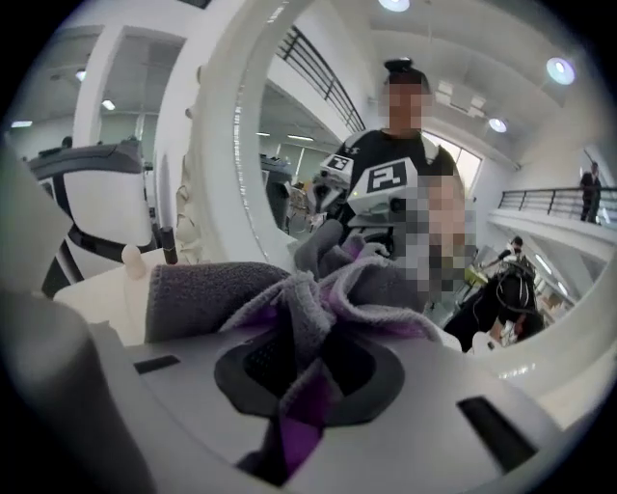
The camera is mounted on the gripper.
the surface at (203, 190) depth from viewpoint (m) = 0.103
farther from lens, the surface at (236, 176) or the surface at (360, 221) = surface at (360, 221)
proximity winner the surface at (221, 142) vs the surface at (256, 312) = surface at (256, 312)
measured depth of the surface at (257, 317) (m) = 0.083
